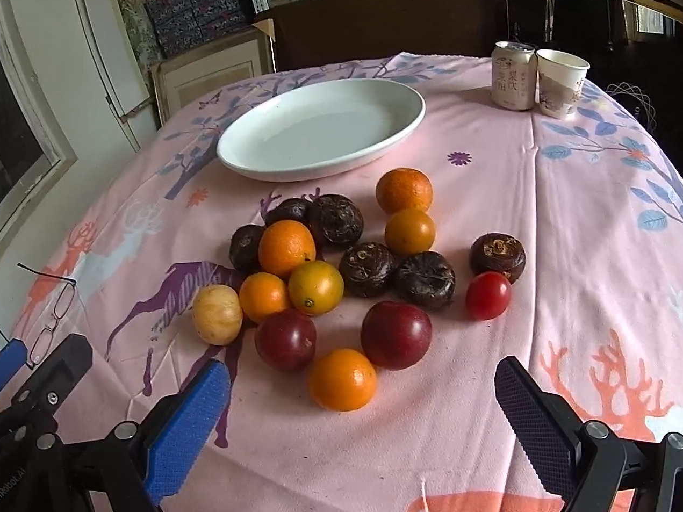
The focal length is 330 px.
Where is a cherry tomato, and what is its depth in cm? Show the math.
Location: (488, 293)
Edge pixels: (488, 271), (488, 319)
Apparent size = 319 − 271 = 48 px
Physical size ≈ 3.0 cm
Depth = focal length × physical size ÷ apparent size = 330 × 3.0 ÷ 48 = 20.6 cm
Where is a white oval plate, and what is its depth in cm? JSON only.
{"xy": [327, 128], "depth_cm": 40.6}
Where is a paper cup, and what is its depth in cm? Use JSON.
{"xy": [560, 70], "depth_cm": 29.9}
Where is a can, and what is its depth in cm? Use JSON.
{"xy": [515, 63], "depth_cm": 33.1}
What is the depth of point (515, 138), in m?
0.33
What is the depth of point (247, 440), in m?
0.17
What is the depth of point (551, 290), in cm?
20.6
